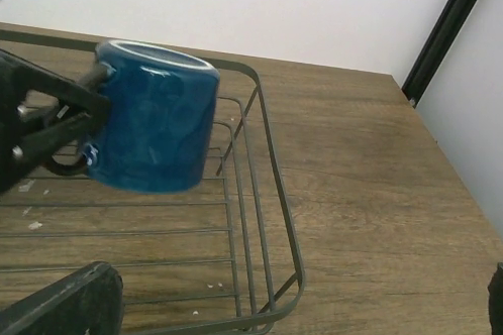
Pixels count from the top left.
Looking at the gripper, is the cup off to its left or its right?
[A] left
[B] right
[A] left

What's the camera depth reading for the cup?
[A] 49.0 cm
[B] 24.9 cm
[B] 24.9 cm

